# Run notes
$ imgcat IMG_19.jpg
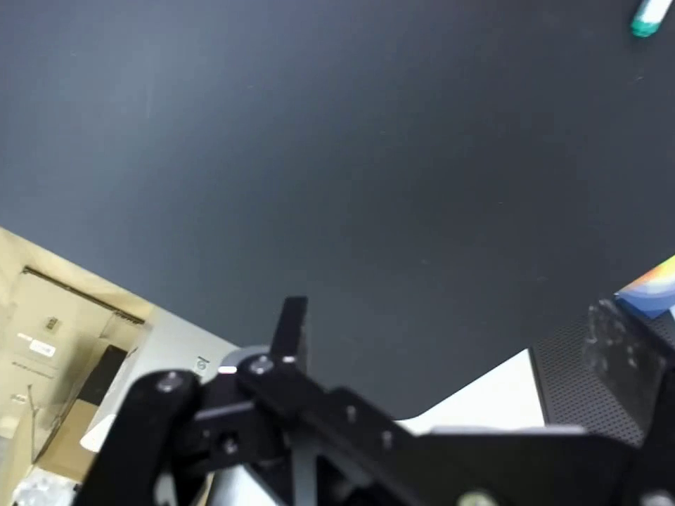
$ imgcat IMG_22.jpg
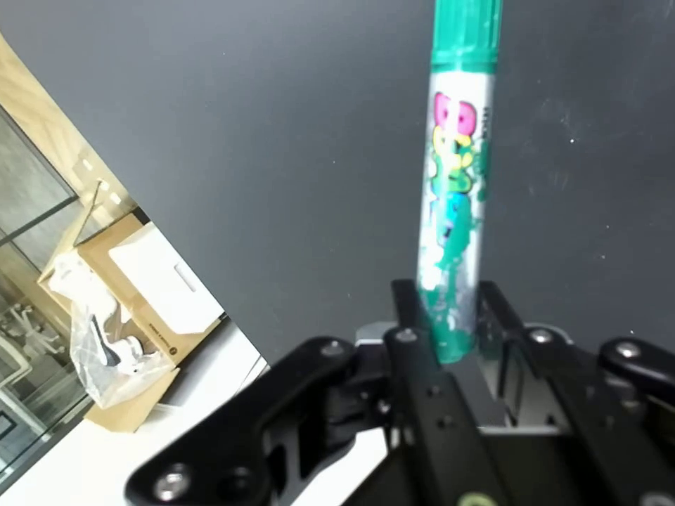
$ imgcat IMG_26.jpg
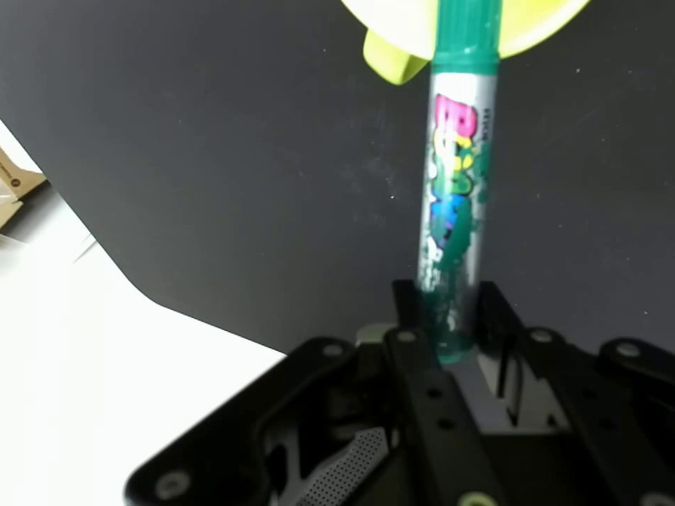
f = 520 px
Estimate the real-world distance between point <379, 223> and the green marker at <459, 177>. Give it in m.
0.234 m
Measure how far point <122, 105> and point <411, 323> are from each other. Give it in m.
0.423 m
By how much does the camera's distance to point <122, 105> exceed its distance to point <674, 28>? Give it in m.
0.274 m
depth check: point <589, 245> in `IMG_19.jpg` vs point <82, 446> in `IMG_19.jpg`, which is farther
Point <82, 446> in `IMG_19.jpg`
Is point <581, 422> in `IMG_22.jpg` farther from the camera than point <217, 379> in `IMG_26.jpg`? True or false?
False
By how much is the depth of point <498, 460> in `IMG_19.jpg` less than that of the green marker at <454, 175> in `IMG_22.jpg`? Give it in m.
0.060 m
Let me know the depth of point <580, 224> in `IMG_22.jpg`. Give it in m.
0.351 m
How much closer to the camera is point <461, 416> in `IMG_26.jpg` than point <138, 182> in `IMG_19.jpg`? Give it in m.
0.488 m
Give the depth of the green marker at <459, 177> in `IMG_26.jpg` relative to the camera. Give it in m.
0.142 m
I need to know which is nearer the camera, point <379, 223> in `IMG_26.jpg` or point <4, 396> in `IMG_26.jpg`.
Point <379, 223> in `IMG_26.jpg`
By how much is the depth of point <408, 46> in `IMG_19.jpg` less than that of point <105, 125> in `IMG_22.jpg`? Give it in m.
0.198 m
